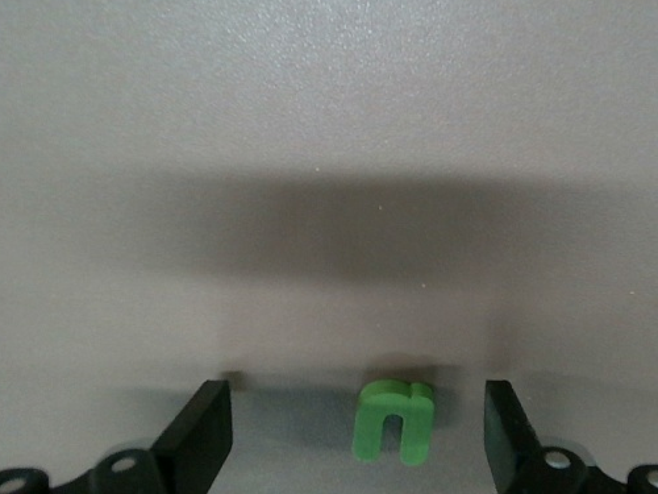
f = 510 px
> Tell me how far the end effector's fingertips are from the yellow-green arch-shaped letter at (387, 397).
0.018 m
